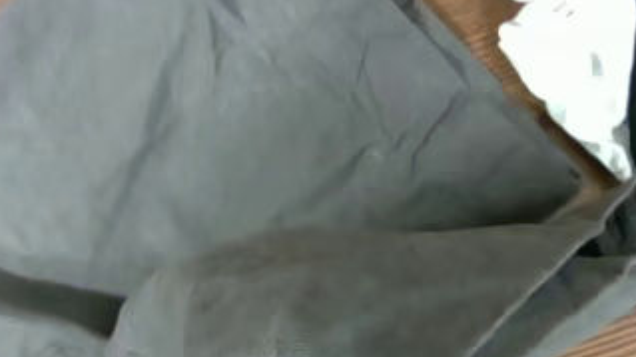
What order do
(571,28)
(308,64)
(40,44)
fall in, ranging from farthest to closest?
(40,44), (308,64), (571,28)

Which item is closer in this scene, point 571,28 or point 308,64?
point 571,28

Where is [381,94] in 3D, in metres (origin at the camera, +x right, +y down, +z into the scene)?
(0.034, -0.044, 0.345)

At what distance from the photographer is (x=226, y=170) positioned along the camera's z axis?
1.205 feet

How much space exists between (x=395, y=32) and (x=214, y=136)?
4.51 inches

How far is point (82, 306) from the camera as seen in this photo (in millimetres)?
390

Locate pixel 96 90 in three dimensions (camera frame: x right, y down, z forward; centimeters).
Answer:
(-12.7, -5.0, 38.0)

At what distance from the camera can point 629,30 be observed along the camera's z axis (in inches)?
11.34

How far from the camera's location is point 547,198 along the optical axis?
32.0 cm

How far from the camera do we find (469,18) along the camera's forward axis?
1.106 feet

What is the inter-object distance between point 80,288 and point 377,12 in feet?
0.778

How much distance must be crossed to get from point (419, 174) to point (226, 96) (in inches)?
4.53

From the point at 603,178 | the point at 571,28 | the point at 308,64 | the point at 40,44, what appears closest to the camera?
the point at 571,28

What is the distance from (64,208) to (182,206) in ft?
0.245

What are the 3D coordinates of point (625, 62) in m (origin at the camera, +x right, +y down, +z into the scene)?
(0.140, -0.052, 0.293)

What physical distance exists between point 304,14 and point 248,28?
0.032 meters

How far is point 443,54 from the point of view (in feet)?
1.093

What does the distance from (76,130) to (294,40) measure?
0.139 meters

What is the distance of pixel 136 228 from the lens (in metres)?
0.381

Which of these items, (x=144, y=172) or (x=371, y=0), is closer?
(x=371, y=0)

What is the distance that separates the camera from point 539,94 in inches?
12.55

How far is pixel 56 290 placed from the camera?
39.4cm

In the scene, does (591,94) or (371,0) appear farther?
(371,0)
